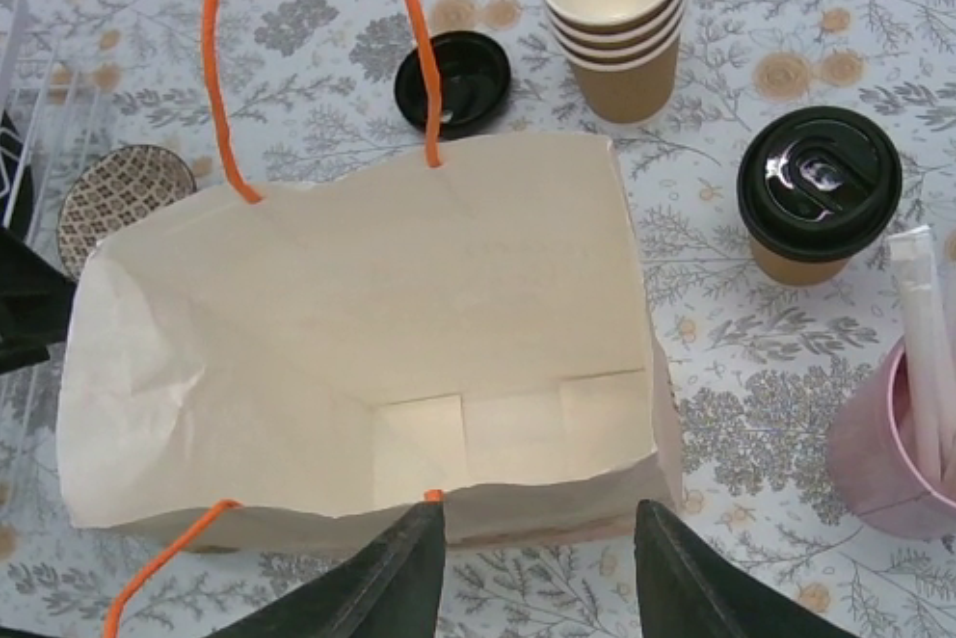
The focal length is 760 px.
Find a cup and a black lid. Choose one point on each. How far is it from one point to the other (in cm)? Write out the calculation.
Cup: at (876, 475), depth ≈ 38.1 cm
Black lid: at (820, 182), depth ≈ 41.0 cm
Gap across the image ≈ 15.8 cm
Depth gap = 41.0 - 38.1 = 2.9 cm
Total distance = sqrt(gap across the image^2 + depth gap^2) = sqrt(15.8^2 + 2.9^2) = 16.1 cm
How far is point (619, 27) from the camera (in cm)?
42.9
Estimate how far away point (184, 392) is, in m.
0.328
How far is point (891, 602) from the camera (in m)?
0.458
